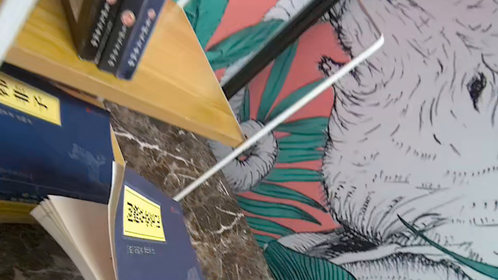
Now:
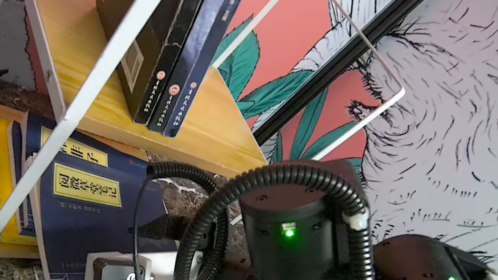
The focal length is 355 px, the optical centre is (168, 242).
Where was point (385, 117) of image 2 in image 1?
[353, 74]
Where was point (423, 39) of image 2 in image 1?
out of view
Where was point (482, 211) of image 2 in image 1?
[440, 174]
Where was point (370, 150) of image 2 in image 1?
[337, 109]
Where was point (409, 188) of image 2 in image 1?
[372, 150]
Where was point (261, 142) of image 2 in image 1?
[229, 96]
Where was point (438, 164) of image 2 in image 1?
[402, 125]
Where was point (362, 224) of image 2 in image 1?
moved
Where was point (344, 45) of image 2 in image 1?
out of view
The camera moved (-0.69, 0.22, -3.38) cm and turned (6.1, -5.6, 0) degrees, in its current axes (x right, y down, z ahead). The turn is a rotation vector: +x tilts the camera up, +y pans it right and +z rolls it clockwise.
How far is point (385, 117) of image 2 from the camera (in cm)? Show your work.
Match in image 1: (353, 74)
Lens distortion: small, but non-square pixels can throw off triangulation
Depth by eye ≈ 77.5 cm
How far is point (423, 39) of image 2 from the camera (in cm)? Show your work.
Match in image 1: out of view, so can't triangulate
Depth by eye ≈ 72.8 cm
